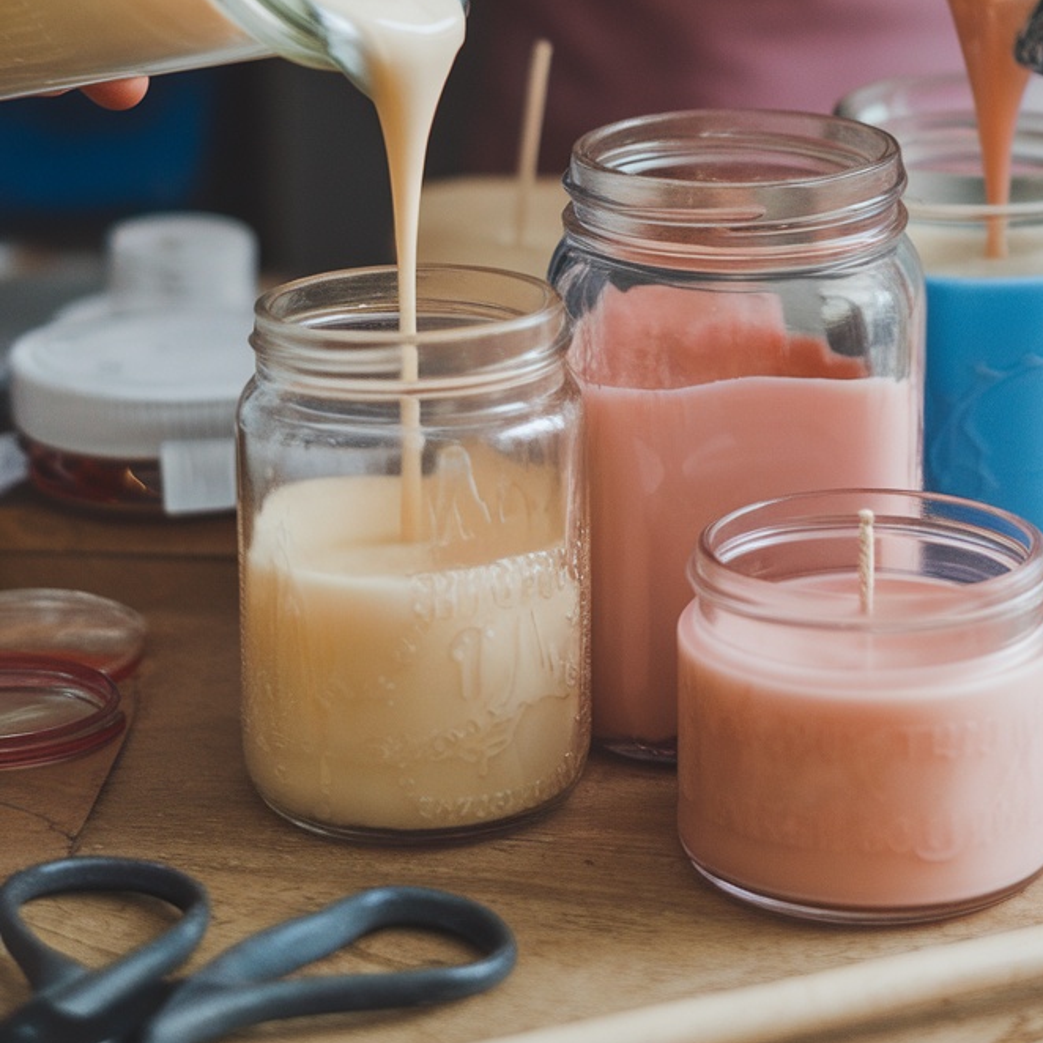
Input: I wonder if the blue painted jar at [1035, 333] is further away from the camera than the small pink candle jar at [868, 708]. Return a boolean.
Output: True
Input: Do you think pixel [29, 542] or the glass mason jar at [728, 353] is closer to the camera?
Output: The glass mason jar at [728, 353]
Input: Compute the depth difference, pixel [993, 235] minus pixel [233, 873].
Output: 102mm
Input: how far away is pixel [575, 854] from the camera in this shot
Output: 674mm
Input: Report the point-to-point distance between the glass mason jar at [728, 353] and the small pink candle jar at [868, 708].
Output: 97mm
